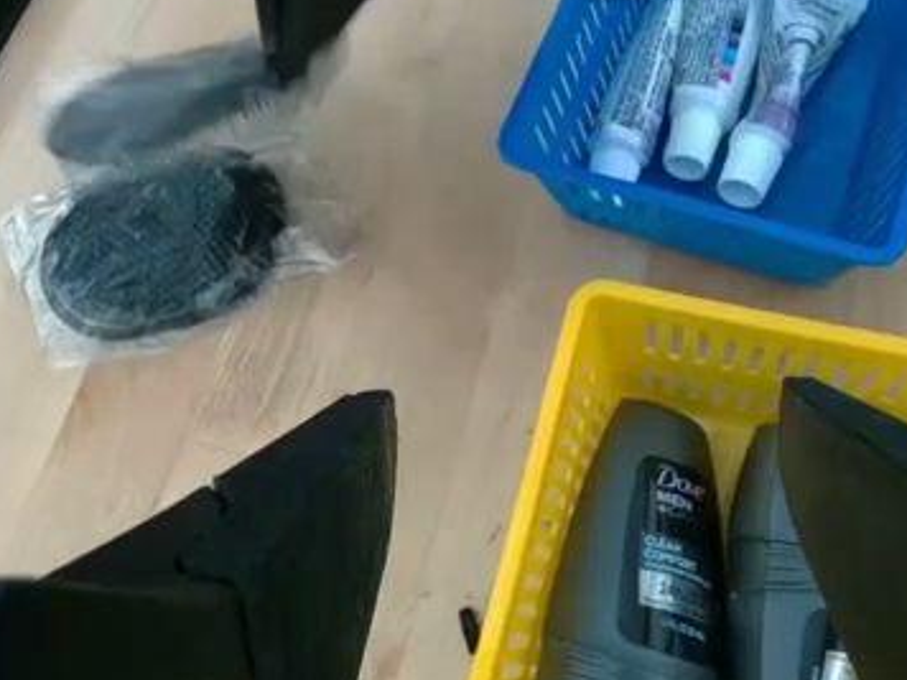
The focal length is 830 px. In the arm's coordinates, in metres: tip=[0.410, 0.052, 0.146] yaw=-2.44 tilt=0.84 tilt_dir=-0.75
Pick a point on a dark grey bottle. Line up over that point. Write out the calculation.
Dark grey bottle: at (633, 648)
Going straight down, the gripper lands at: (605, 541)
Gap right in the picture: about 0.006 m
Gap up in the picture: about -0.024 m
Picture right, in the arm's axes = (cos(yaw), sin(yaw)) = (cos(-2.44), sin(-2.44)) = (-0.764, -0.645)
Picture up, in the arm's axes = (-sin(yaw), cos(yaw)) = (0.645, -0.764)
Move = gap right * picture right + gap up * picture up = 0.006 * (-0.764, -0.645) + (-0.024) * (0.645, -0.764) = (-0.020, 0.014) m
New position = tip + move = (0.410, 0.052) + (-0.020, 0.014) = (0.390, 0.066) m
Distance to move = sqrt((-0.020)^2 + 0.014^2) = 0.024 m
Lined up to begin with (within 0.02 m)? 0.024 >= 0.02, so no
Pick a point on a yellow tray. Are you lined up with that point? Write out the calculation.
Yellow tray: at (699, 355)
Going straight down, the gripper lands at: (605, 541)
Gap right in the picture: about 0.029 m
Gap up in the picture: about 0.048 m
Picture right, in the arm's axes = (cos(yaw), sin(yaw)) = (cos(-2.44), sin(-2.44)) = (-0.764, -0.645)
Picture up, in the arm's axes = (-sin(yaw), cos(yaw)) = (0.645, -0.764)
Move = gap right * picture right + gap up * picture up = 0.029 * (-0.764, -0.645) + 0.048 * (0.645, -0.764) = (0.009, -0.055) m
New position = tip + move = (0.410, 0.052) + (0.009, -0.055) = (0.419, -0.003) m
Distance to move = sqrt(0.009^2 + (-0.055)^2) = 0.056 m
Lined up (within 0.02 m)? 0.056 >= 0.02, so no
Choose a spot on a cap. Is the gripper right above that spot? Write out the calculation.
Cap: at (750, 166)
Going straight down, the gripper lands at: (605, 541)
Gap right in the picture: about 0.052 m
Gap up in the picture: about 0.112 m
Picture right, in the arm's axes = (cos(yaw), sin(yaw)) = (cos(-2.44), sin(-2.44)) = (-0.764, -0.645)
Picture up, in the arm's axes = (-sin(yaw), cos(yaw)) = (0.645, -0.764)
Move = gap right * picture right + gap up * picture up = 0.052 * (-0.764, -0.645) + 0.112 * (0.645, -0.764) = (0.033, -0.119) m
New position = tip + move = (0.410, 0.052) + (0.033, -0.119) = (0.443, -0.067) m
Distance to move = sqrt(0.033^2 + (-0.119)^2) = 0.123 m
Lined up (within 0.02 m)? 0.123 >= 0.02, so no
